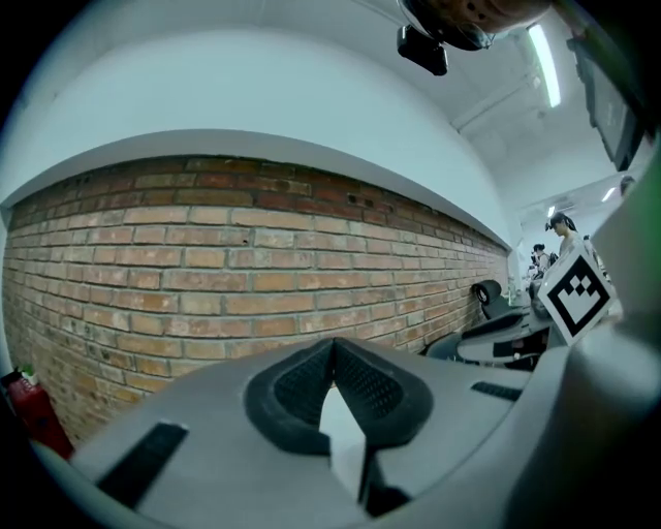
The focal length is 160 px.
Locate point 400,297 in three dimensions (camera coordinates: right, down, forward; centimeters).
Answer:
(26.2, 12.5, 55.6)

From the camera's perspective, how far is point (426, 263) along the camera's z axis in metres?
0.652

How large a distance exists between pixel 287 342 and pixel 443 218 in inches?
39.60

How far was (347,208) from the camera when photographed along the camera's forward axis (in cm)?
51.5

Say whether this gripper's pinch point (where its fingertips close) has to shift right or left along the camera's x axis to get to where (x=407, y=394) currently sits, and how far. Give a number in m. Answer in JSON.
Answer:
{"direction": "right", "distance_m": 0.022}

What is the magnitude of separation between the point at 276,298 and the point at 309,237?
0.637ft

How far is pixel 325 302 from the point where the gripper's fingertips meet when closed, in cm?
33.3

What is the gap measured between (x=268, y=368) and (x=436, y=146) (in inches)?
46.10

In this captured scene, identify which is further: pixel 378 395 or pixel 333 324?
pixel 333 324

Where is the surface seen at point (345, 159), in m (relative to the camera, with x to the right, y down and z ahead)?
(0.042, -0.302, 0.400)

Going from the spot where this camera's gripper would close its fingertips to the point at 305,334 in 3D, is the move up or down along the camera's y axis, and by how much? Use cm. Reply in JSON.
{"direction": "down", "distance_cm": 13.8}

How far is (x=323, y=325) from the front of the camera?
42.5 cm

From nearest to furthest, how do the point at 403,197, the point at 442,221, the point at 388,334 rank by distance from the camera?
the point at 388,334 → the point at 403,197 → the point at 442,221

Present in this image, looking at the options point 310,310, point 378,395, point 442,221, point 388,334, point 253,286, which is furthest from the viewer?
point 442,221

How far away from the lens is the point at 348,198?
523mm

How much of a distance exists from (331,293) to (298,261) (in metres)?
0.130

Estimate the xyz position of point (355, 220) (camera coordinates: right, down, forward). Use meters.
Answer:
(0.085, -0.150, 0.522)

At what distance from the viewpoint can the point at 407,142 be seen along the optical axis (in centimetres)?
53.1

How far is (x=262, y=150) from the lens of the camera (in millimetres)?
341

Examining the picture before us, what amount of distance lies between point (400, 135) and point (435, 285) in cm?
69.5

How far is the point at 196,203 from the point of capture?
0.330m

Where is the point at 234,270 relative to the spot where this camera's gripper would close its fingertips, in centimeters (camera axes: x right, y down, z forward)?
(-24.9, -3.8, 24.5)

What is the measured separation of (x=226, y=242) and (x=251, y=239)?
0.213ft

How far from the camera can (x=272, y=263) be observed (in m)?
0.395

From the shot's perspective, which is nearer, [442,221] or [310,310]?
[310,310]

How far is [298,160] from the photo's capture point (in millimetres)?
399

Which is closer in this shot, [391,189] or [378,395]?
[378,395]
